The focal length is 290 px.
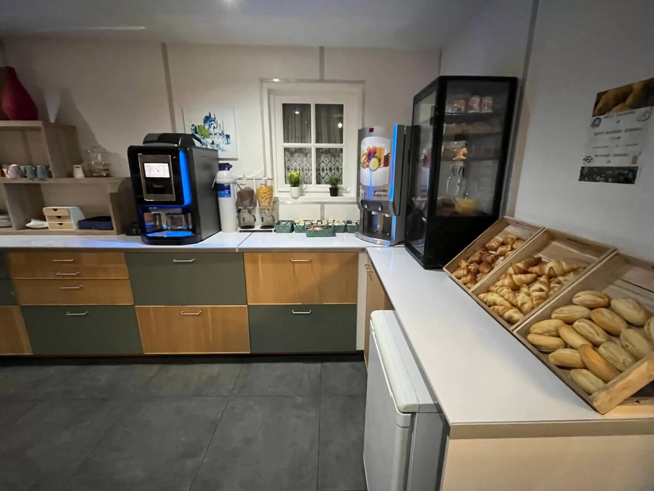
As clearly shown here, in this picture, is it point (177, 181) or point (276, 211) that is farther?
point (276, 211)

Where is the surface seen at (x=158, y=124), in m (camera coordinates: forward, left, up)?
(2.33, 1.33, 0.96)

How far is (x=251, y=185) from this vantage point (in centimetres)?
248

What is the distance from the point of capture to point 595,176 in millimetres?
998

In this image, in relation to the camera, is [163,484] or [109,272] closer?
[163,484]

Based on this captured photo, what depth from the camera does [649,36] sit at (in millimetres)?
816

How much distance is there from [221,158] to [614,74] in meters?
2.35

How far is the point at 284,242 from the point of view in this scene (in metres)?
2.01

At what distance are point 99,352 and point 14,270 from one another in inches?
29.8

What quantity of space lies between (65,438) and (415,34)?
3192 millimetres

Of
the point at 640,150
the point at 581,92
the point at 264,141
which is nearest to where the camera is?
the point at 640,150

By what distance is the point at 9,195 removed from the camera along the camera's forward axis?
2163 millimetres

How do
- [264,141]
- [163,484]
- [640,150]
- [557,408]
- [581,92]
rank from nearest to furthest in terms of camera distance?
[557,408], [640,150], [581,92], [163,484], [264,141]

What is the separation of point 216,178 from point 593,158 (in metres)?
2.15

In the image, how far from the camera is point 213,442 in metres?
1.57

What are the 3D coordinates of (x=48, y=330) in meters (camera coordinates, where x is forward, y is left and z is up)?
(2.07, 1.94, -0.59)

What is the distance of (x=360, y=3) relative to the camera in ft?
5.16

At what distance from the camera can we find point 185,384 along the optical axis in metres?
1.97

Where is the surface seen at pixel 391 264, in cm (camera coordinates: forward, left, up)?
(163, -37, -11)

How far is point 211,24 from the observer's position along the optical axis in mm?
1869

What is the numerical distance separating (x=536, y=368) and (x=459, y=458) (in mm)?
352

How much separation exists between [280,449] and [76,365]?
1702 millimetres

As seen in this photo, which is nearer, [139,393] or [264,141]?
[139,393]
